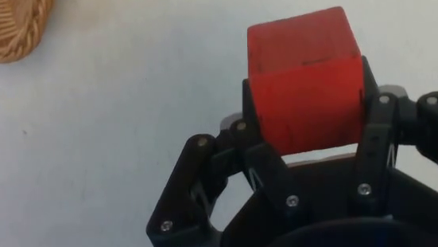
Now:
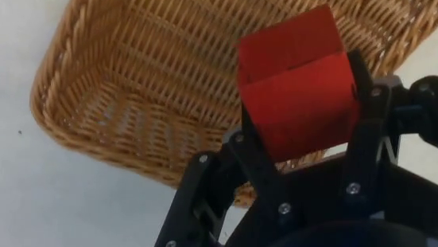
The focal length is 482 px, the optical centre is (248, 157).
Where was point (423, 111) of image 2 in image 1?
moved
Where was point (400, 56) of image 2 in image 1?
out of view
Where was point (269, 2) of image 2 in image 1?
out of view
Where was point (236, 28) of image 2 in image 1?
out of view
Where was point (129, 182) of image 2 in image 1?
out of view
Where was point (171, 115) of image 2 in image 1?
out of view
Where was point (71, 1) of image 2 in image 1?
out of view
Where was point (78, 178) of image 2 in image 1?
out of view
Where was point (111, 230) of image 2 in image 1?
out of view
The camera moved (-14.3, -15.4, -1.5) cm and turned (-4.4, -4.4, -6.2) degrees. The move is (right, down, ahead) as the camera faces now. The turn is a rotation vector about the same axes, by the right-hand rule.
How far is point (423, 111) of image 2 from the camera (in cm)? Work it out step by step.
Same point in image 1: it moved, so can't triangulate
Depth ~ 17.8 cm
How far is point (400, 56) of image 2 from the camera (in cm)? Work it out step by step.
Same point in image 1: out of view, so can't triangulate
Depth ~ 29.6 cm
